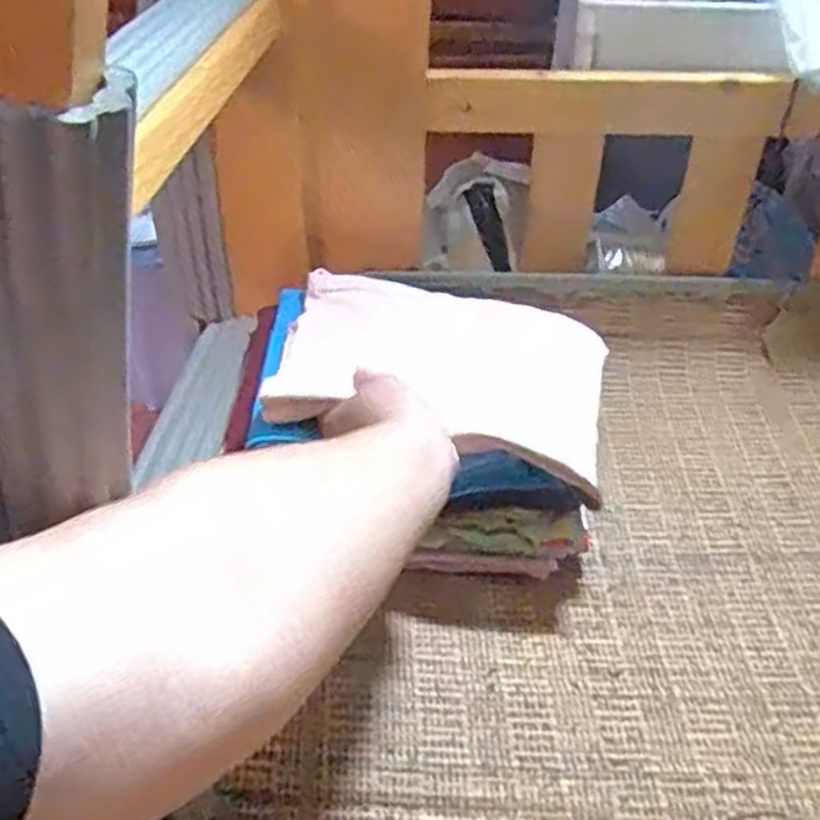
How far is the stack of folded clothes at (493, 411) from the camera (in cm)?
61.6
